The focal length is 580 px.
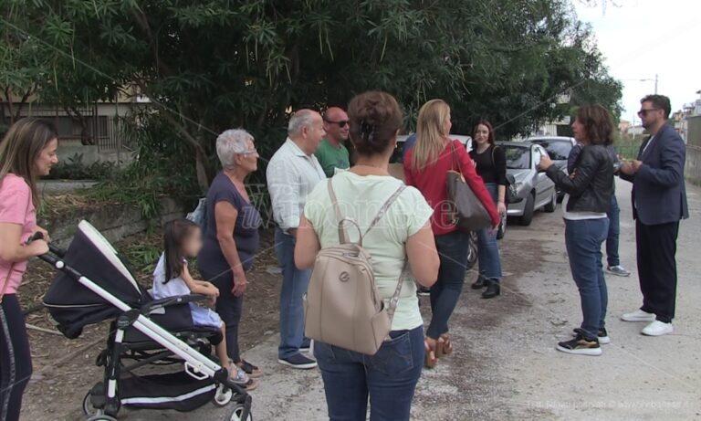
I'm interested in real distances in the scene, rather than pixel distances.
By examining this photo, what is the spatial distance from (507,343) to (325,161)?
208 cm

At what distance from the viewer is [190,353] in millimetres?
3121

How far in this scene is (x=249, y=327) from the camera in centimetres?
509

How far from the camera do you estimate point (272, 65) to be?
5648mm

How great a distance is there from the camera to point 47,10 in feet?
16.8

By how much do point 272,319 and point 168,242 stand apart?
2.18 metres

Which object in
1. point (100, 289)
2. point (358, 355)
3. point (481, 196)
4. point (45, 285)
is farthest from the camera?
point (45, 285)

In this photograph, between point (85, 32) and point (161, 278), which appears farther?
point (85, 32)

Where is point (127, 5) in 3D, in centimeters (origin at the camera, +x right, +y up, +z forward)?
(-184, 169, 476)

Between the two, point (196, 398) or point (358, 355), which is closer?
point (358, 355)

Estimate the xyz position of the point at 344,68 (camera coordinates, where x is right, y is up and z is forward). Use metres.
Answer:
(-0.07, 1.68, 6.83)

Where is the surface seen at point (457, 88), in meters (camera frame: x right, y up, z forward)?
(1.79, 2.04, 9.63)

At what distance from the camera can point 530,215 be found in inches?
419

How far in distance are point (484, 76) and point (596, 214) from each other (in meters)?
4.62

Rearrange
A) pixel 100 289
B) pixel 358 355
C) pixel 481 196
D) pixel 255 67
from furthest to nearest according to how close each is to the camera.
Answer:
pixel 255 67 > pixel 481 196 > pixel 100 289 > pixel 358 355

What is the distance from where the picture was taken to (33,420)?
11.2ft

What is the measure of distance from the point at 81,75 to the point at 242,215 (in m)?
3.32

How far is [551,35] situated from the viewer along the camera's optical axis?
13.4 meters

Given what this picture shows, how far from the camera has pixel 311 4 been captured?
5.43 m

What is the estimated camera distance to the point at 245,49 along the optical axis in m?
6.03

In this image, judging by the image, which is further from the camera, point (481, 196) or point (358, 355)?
point (481, 196)

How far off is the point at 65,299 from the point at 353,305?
166 centimetres

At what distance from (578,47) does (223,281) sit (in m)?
12.5
